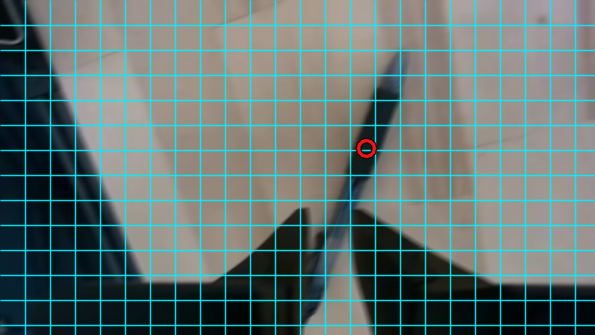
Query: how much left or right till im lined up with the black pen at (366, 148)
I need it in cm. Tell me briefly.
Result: Measured left/right from the fingertips, the black pen at (366, 148) sits 2.0 centimeters to the right.
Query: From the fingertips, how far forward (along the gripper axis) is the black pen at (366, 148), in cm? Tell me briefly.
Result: To be level with the black pen at (366, 148), the gripper must still advance 3.5 centimeters.
